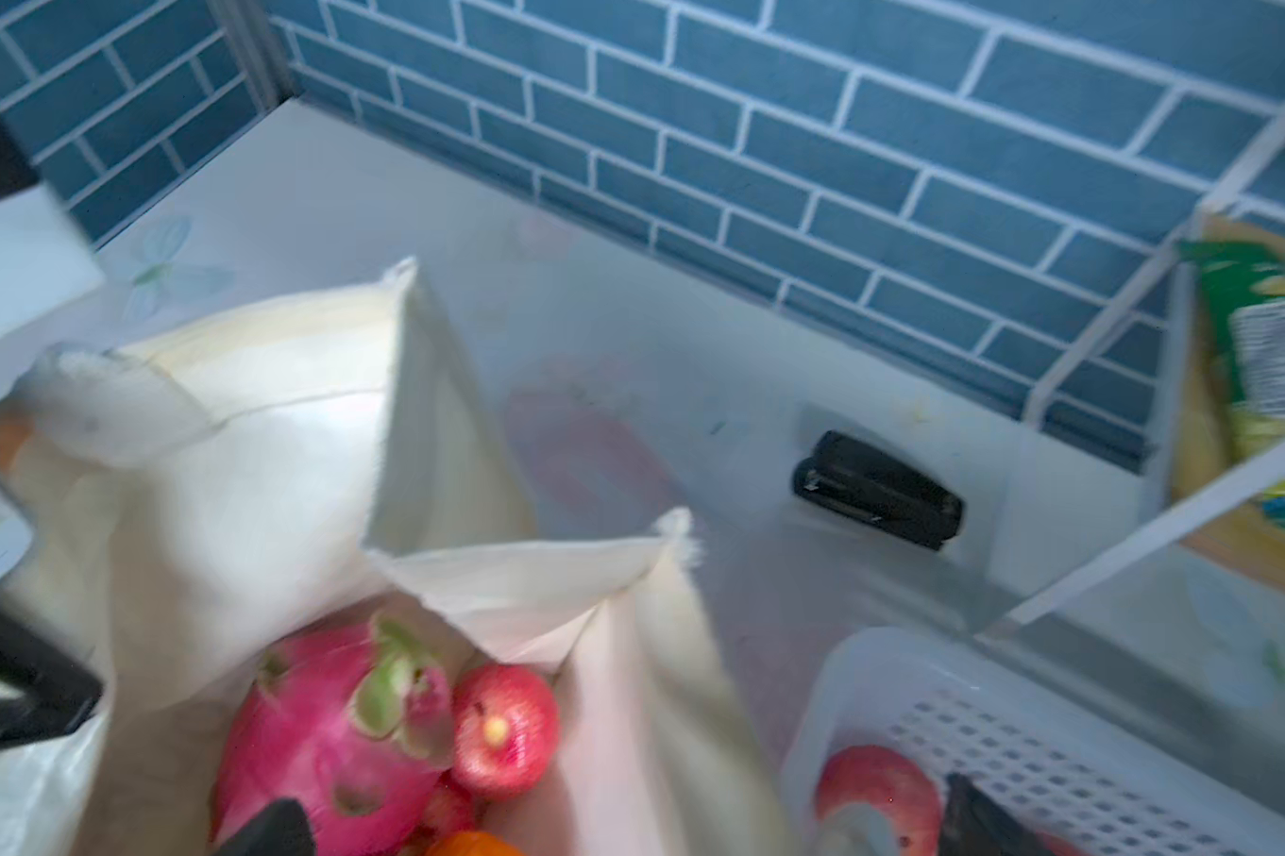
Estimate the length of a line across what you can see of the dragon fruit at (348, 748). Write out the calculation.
Physical size ≈ 7.6 cm
Edges: (245, 700), (433, 788)
Apparent size = √((433 − 245)² + (788 − 700)²) = 208 px
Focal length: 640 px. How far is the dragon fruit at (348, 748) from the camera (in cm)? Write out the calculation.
Depth = focal length × physical size / apparent size = 640 × 7.6 / 208 = 23.4 cm
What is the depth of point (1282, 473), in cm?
21.7
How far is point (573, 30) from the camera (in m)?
0.464
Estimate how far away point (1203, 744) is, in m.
0.375
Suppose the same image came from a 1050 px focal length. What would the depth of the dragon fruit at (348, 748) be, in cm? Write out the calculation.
Depth = focal length × physical size / apparent size = 1050 × 7.6 / 208 = 38.4 cm
